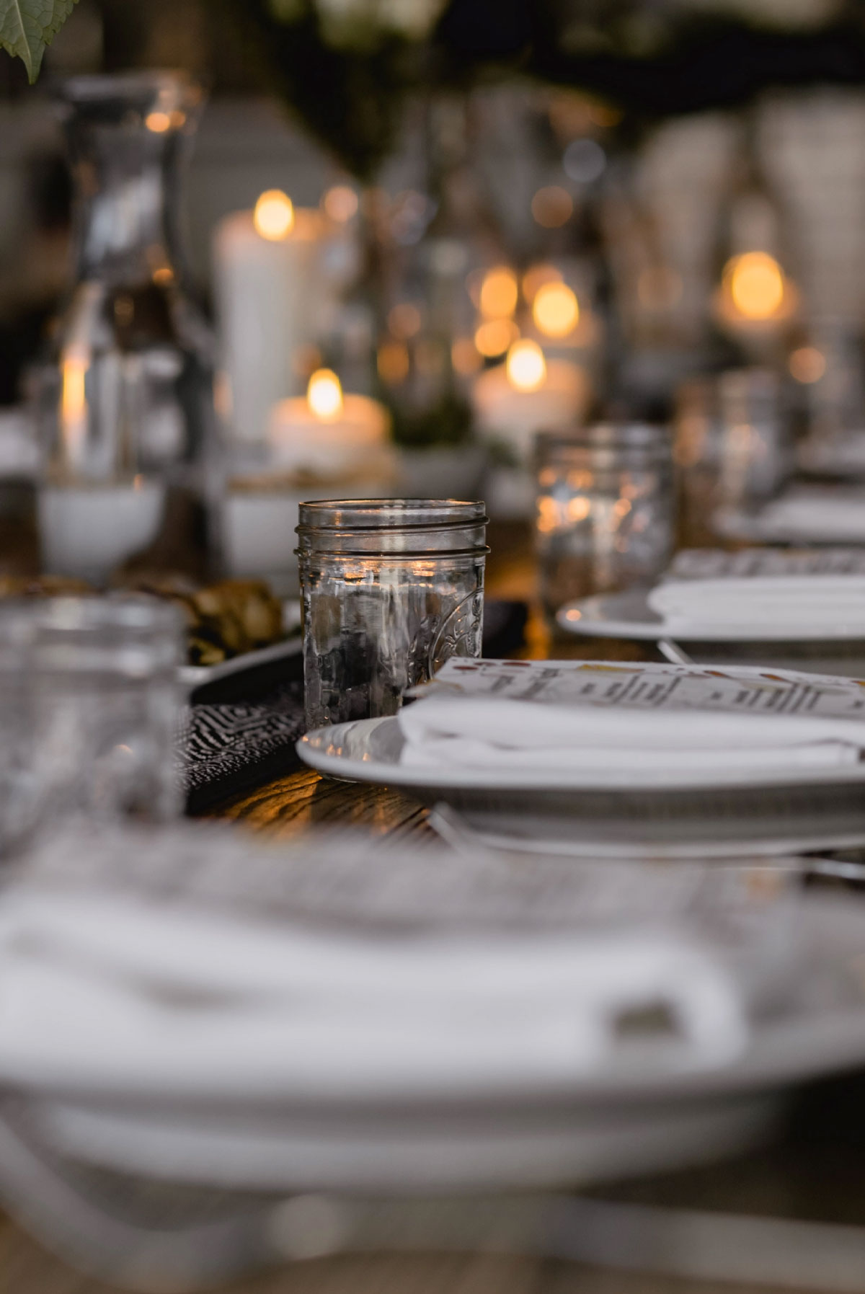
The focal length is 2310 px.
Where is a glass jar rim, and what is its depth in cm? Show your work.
Pixel: (389, 515)
Endpoints: (299, 515), (485, 512)
Size in the image = sqrt((485 - 299)**2 + (515 - 512)**2) = 186 px
Physical size ~ 6.4 cm
Depth = focal length * physical size / size in the image = 2310 * 6.4 / 186 = 79.5 cm
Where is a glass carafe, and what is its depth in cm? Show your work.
Pixel: (127, 343)
Endpoints: (127, 564), (131, 76)
Size in the image = sqrt((131 - 127)**2 + (564 - 76)**2) = 488 px
Physical size ~ 24.8 cm
Depth = focal length * physical size / size in the image = 2310 * 24.8 / 488 = 117.4 cm
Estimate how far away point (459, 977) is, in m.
0.56
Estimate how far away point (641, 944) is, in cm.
55.2
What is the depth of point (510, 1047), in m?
0.55
